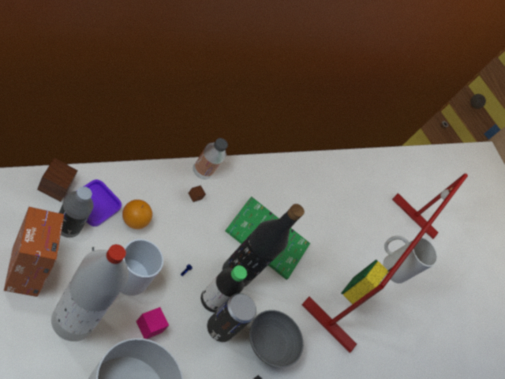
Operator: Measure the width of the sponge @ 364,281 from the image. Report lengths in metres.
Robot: 0.05 meters
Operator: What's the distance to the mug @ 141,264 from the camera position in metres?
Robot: 1.58 meters
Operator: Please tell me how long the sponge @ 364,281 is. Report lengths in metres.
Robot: 0.12 meters
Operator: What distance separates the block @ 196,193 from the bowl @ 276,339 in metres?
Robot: 0.39 meters
